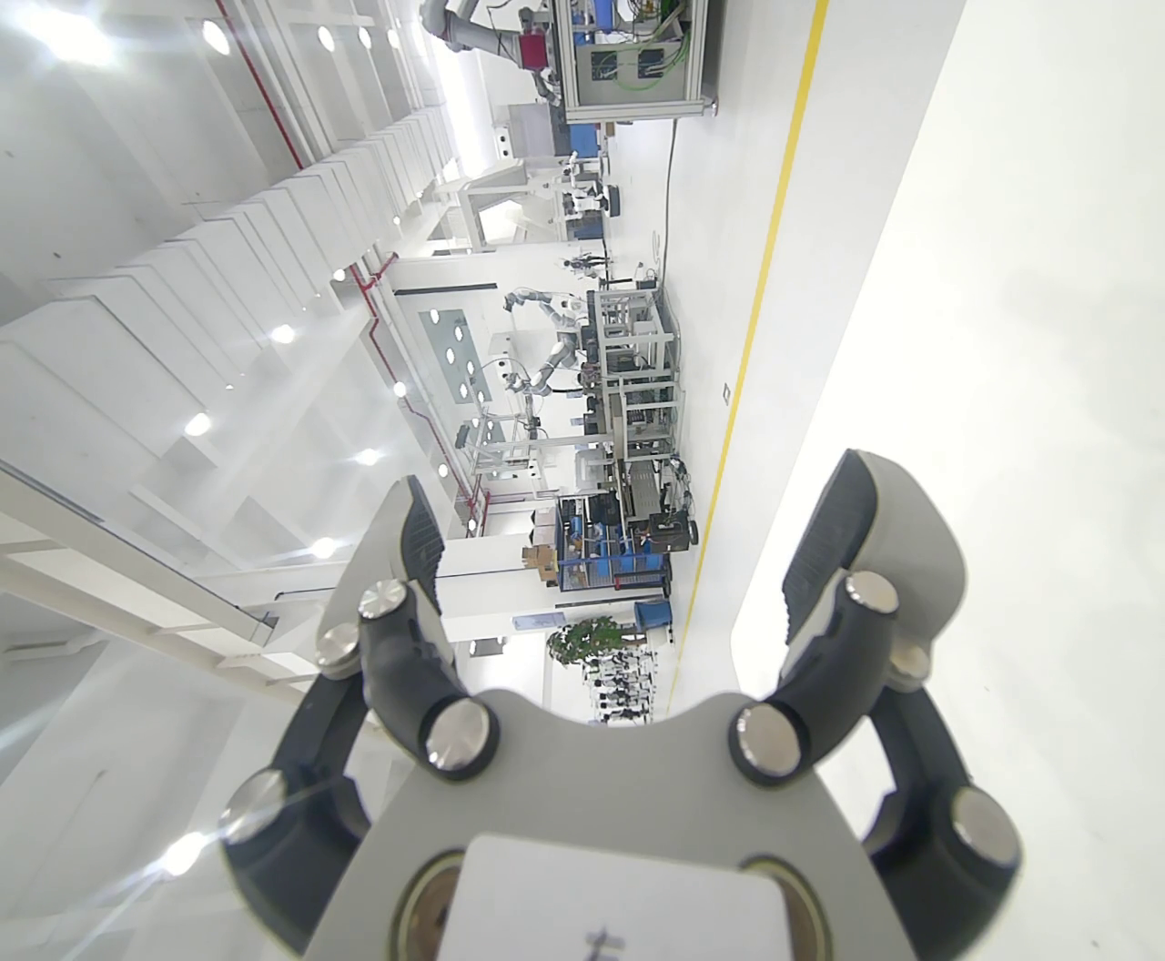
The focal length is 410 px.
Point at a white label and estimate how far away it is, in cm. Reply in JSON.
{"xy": [621, 896], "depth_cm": 4.4}
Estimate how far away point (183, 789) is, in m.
3.83
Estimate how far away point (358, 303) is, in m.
5.29
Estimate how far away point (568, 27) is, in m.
2.29
